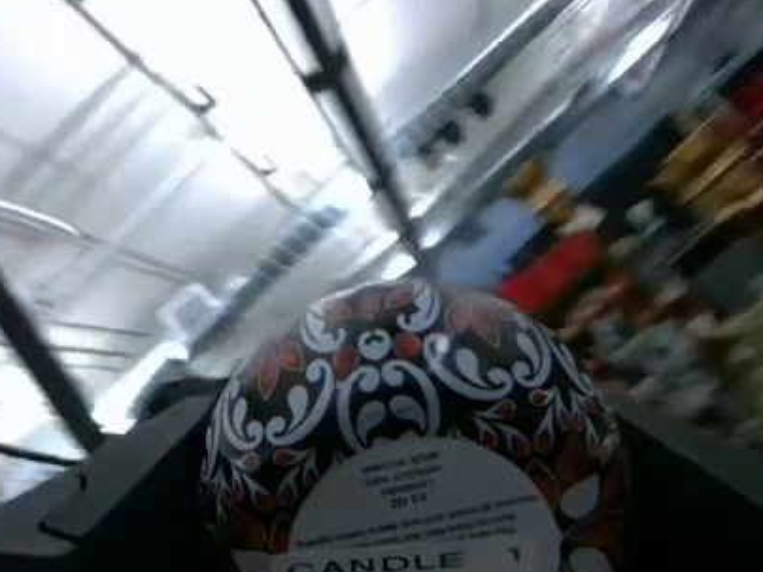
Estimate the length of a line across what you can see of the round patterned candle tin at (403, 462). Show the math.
Physical size ≈ 5.4 cm
Endpoints: (206, 462), (624, 462)
Size in the image = 624 - 206 = 418 px
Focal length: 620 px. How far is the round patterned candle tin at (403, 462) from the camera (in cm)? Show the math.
Depth = focal length · physical size / size in the image = 620 · 5.4 / 418 = 8.0 cm
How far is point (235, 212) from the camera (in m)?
3.672
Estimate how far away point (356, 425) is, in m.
0.075
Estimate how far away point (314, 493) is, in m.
0.075
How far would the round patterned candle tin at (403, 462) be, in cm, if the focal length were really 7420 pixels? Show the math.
Depth = focal length · physical size / size in the image = 7420 · 5.4 / 418 = 95.9 cm
